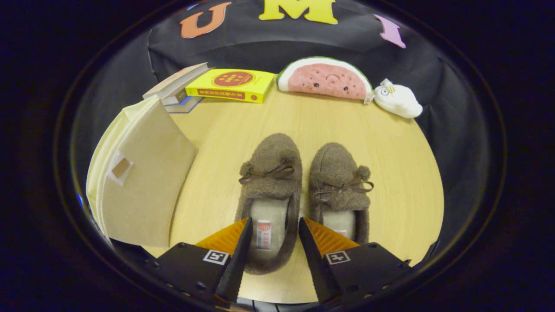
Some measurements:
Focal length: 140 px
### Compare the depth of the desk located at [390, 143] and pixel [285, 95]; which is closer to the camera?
the desk located at [390, 143]

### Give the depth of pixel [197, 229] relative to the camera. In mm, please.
roughly 166 mm

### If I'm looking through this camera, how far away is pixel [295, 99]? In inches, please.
roughly 14.4 in

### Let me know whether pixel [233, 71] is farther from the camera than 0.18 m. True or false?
true

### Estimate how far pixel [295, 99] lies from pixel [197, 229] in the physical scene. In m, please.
roughly 0.420 m

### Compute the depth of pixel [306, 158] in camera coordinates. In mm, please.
roughly 249 mm

